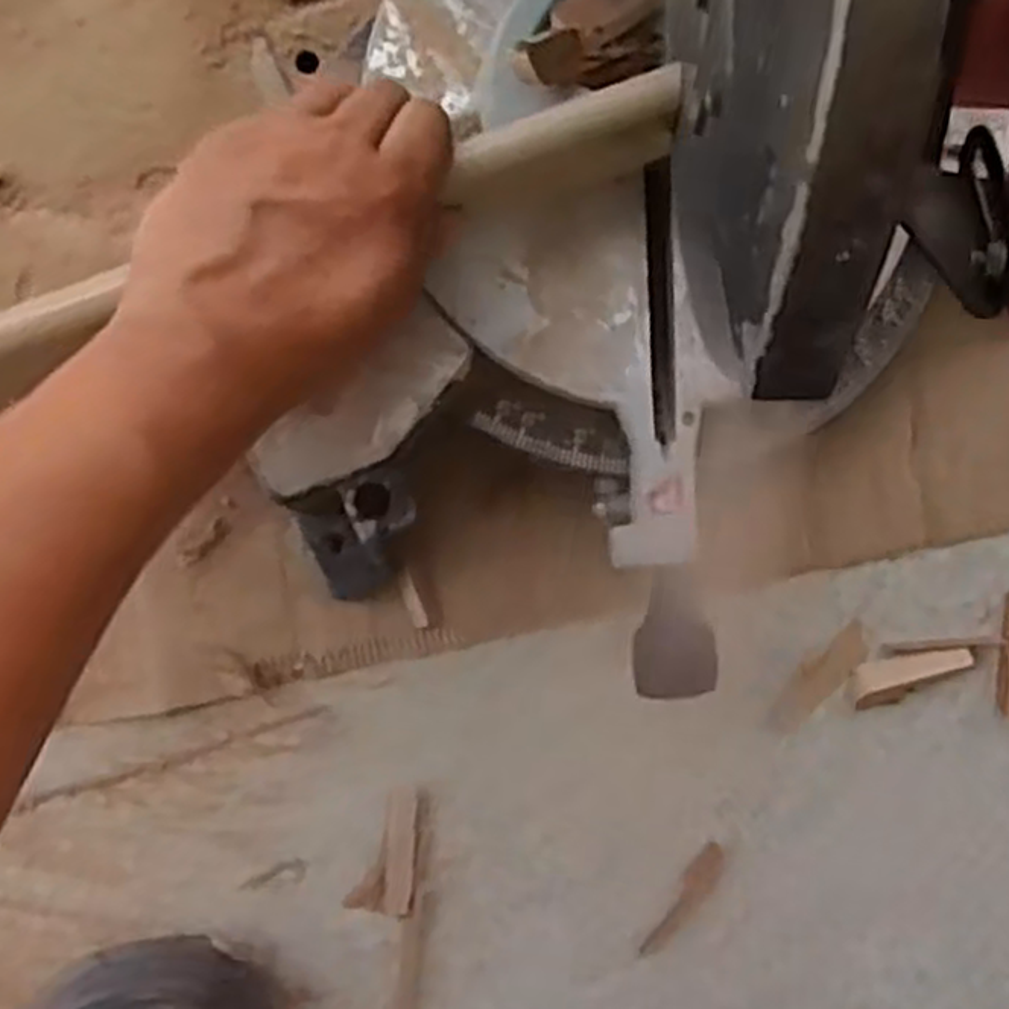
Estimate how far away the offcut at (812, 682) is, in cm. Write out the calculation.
Edges: (768, 724), (865, 631)
Physical span: about 7.4 cm
Apparent span = sqrt((865 - 768)^2 + (724 - 631)^2) = 134 px
Focal length: about 1090 px
Distance from the camera = focal length * physical span / apparent span = 1090 * 7.4 / 134 = 60.2 cm
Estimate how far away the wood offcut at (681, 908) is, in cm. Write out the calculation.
Edges: (717, 841), (641, 956)
Physical span: about 7.4 cm
Apparent span = sqrt((717 - 641)^2 + (956 - 841)^2) = 138 px
Distance from the camera = focal length * physical span / apparent span = 1090 * 7.4 / 138 = 58.4 cm
